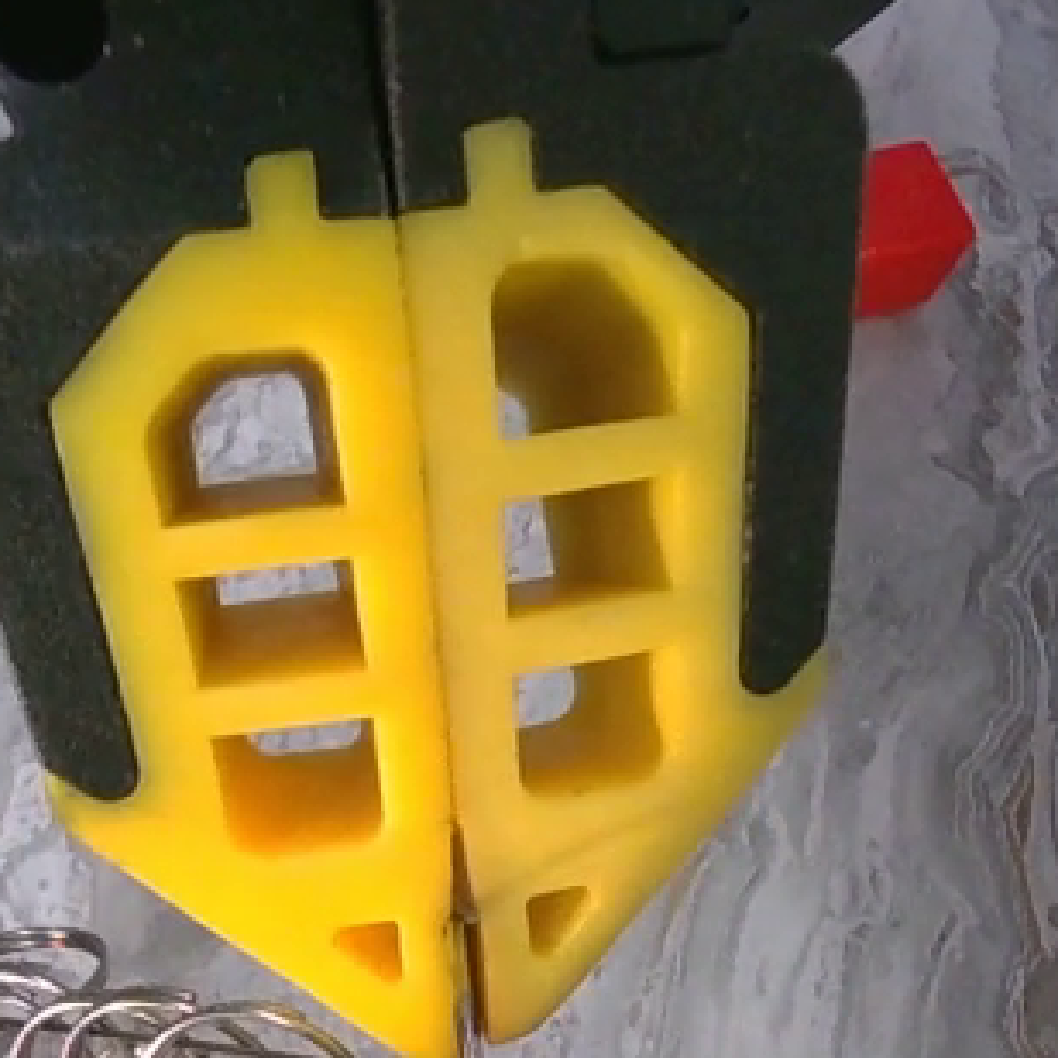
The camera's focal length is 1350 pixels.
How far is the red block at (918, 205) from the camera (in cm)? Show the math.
Real size ~ 3.8 cm
Edges: (913, 306), (922, 142)
Apparent size = sqrt((922 - 913)**2 + (306 - 142)**2) = 164 px
Depth = focal length * real size / apparent size = 1350 * 3.8 / 164 = 31.3 cm
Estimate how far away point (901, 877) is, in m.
0.288
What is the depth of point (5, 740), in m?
0.275
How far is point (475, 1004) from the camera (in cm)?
9.8
